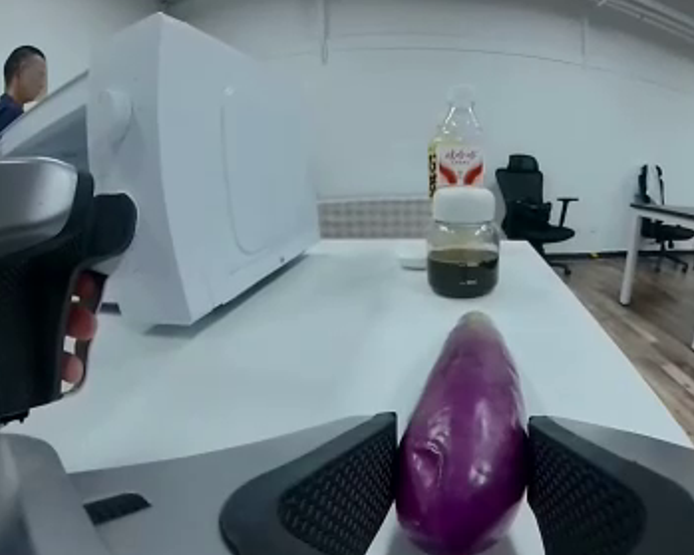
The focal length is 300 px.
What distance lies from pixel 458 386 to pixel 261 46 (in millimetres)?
3393

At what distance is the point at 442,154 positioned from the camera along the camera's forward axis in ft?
1.016

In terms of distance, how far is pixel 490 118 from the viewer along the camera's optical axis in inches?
91.58

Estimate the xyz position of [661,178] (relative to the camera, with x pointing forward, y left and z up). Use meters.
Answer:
(1.951, -3.294, 1.141)

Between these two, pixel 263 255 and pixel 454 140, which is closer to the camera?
pixel 454 140

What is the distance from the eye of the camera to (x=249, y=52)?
257.4 cm

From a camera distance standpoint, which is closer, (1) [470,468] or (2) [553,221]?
(1) [470,468]

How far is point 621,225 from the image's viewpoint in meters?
2.286

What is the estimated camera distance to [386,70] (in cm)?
240.0

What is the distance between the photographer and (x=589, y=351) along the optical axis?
0.157 meters

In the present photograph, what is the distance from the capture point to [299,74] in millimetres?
2567

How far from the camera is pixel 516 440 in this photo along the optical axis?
80 millimetres

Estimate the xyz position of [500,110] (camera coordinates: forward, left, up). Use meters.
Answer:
(2.283, -1.306, 1.581)

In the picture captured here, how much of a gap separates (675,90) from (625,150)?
1098 millimetres

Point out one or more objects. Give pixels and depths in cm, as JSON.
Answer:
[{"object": "eggplant", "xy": [466, 434], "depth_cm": 8.2}]

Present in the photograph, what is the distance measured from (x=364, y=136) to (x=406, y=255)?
8.399ft

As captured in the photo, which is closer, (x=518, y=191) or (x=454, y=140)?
(x=454, y=140)

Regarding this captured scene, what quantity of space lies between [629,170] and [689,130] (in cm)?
107.9
